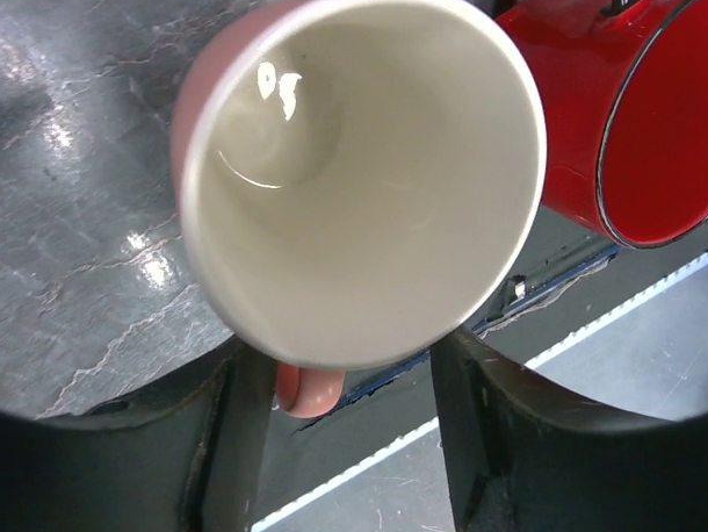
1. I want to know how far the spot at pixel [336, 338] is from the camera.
around 112 mm
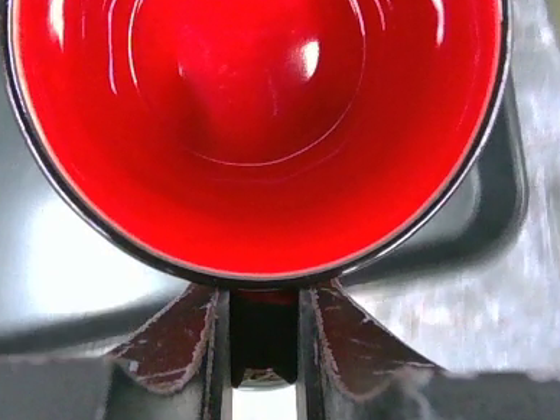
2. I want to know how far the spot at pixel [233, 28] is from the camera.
around 121 mm
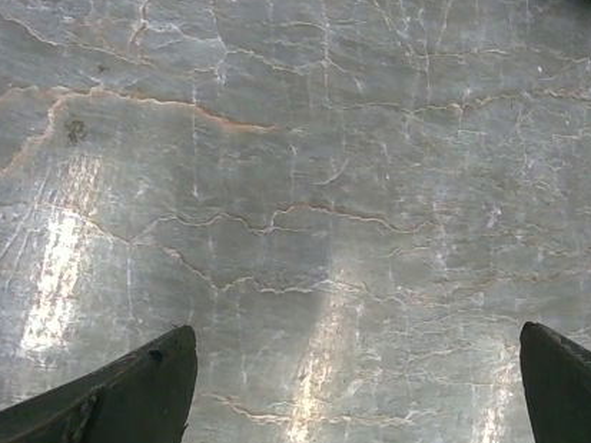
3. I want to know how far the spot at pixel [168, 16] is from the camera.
around 232 mm
